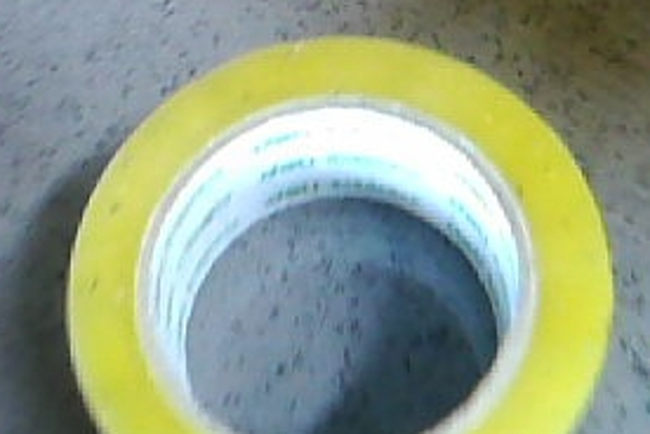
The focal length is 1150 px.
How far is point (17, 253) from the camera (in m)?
0.306
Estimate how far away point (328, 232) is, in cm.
29.4
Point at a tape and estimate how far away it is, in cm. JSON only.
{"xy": [342, 116], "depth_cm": 26.1}
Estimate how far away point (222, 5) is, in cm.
32.3
